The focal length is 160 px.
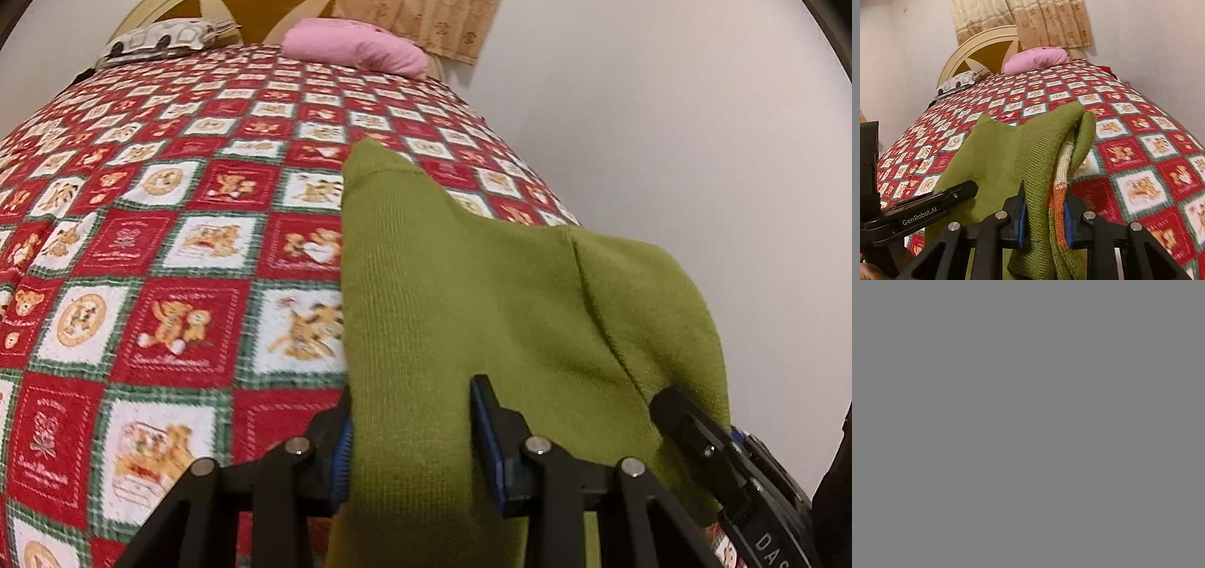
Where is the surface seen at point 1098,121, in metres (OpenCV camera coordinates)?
(0.166, -0.046, 0.373)

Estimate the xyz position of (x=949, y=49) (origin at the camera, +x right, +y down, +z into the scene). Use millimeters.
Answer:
(-1029, -1111, 1495)

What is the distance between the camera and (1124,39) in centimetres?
135.2

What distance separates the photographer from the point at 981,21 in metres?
1.326

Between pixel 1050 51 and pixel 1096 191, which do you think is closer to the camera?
pixel 1096 191

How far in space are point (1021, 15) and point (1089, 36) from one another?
0.760 m

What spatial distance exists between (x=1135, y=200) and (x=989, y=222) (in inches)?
8.10

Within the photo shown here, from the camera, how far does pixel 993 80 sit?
1.253 metres

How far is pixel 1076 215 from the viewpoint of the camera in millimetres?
73

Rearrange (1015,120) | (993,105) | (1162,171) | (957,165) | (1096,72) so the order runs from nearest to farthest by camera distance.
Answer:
(957,165) → (1162,171) → (1015,120) → (993,105) → (1096,72)

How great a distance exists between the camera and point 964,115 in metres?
0.700

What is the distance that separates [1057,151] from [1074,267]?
7.9 cm

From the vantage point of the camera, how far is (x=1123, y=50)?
56.26 inches

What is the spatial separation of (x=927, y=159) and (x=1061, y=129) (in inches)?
20.77

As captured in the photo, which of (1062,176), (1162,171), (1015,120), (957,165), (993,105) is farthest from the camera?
(993,105)

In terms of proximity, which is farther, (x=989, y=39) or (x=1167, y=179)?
(x=989, y=39)

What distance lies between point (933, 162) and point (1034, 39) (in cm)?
151.5

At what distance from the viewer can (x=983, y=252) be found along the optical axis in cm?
5.0

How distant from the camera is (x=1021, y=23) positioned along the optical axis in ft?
4.282

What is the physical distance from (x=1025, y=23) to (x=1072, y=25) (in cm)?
48.3

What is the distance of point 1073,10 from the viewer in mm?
1199

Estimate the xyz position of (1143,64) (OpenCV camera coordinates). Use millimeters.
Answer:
(1182, -837, 1239)
